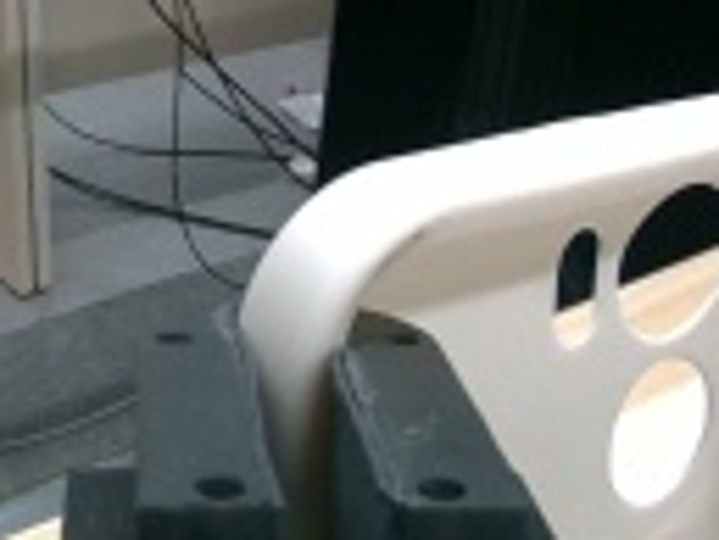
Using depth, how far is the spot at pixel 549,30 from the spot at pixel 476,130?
I get 17 cm.
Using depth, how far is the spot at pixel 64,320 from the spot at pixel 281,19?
I get 58 cm.
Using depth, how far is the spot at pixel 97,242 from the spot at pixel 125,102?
I get 48 cm.
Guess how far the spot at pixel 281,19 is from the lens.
That's 193 cm.
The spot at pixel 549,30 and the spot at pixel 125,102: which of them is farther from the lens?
The farther one is the spot at pixel 125,102.
